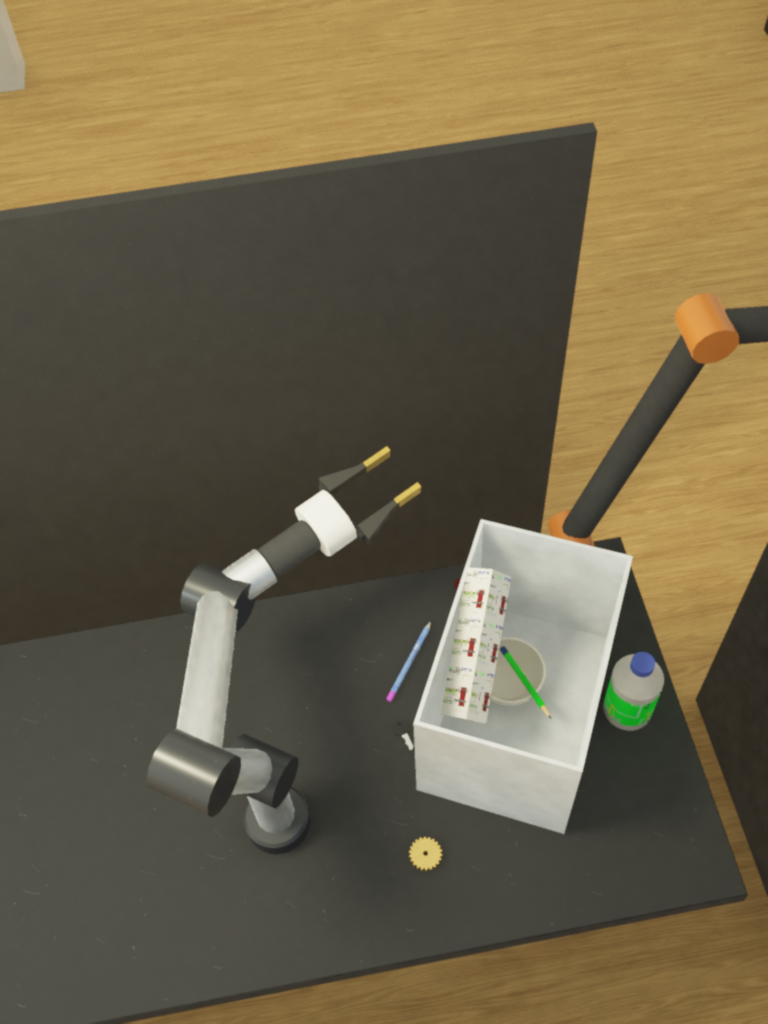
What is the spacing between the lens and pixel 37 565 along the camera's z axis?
210.9cm

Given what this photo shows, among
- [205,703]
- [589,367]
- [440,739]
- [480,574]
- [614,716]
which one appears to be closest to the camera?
[205,703]

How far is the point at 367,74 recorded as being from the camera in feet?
11.710

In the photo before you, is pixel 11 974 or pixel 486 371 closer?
pixel 11 974

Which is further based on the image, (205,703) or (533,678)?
(533,678)

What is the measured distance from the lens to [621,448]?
137.3 centimetres

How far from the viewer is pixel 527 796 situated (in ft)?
4.507

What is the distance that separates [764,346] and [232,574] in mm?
1964

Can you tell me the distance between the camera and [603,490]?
143.0cm

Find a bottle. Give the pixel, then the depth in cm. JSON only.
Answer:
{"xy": [633, 691], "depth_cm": 143.2}

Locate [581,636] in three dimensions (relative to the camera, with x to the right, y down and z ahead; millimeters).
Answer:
(284, 179, 1596)

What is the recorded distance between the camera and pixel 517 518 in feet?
7.455

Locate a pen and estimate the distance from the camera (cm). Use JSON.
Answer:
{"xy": [408, 662], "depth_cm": 157.8}

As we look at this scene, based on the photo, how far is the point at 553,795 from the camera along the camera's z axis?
1344mm

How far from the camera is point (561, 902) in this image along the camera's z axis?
1393mm

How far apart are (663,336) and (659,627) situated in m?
0.861

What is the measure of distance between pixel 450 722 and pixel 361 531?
0.321 m

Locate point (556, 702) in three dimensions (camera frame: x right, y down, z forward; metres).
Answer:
(0.240, 0.265, 1.540)

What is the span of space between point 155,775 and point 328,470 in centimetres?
100.3
